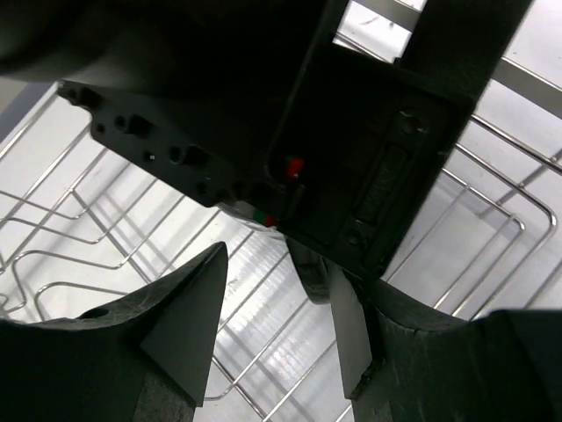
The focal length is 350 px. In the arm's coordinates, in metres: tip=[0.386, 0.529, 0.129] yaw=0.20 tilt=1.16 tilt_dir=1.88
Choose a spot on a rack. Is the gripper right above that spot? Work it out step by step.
Rack: pixel (106, 220)
Going straight down, the gripper lands at: (275, 251)
Error right in the image ≈ -0.185 m
Error up in the image ≈ 0.049 m
Image right, in the arm's axes = (cos(yaw), sin(yaw)) = (cos(0.20), sin(0.20)) = (0.980, 0.199)
Image up, in the arm's axes = (-sin(yaw), cos(yaw)) = (-0.199, 0.980)
Move = error right × image right + error up × image up = -0.185 × (0.980, 0.199) + 0.049 × (-0.199, 0.980) = (-0.191, 0.011) m
New position = tip + move = (0.386, 0.529) + (-0.191, 0.011) = (0.195, 0.540) m
Length of the move = √((-0.191)² + 0.011²) = 0.191 m
Lined up (within 0.02 m)? 0.191 ≥ 0.02, so no
